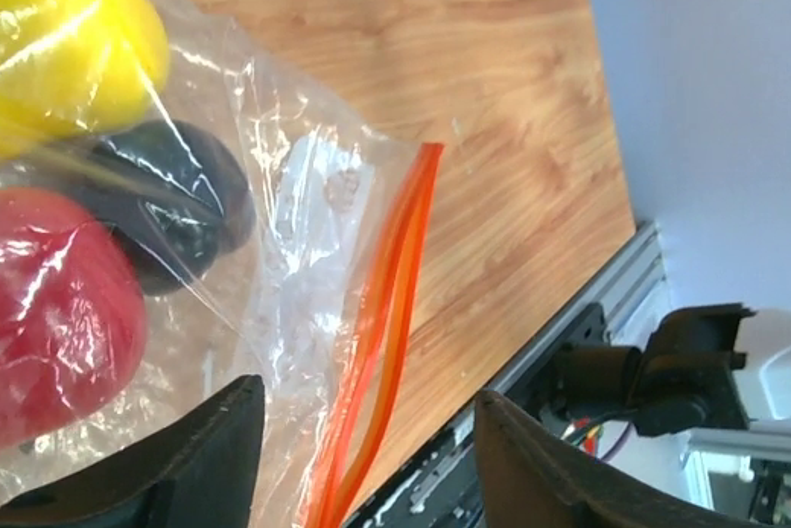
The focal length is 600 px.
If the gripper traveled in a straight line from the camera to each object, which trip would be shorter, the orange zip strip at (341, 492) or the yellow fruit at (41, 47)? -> The yellow fruit
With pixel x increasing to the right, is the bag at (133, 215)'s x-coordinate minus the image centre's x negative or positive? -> Negative
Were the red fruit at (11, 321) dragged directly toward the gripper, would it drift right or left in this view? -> Right
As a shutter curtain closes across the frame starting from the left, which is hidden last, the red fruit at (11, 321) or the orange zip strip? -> The orange zip strip
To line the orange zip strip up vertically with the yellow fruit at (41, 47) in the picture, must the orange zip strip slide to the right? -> No
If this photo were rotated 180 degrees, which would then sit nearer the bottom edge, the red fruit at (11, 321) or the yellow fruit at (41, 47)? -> The yellow fruit
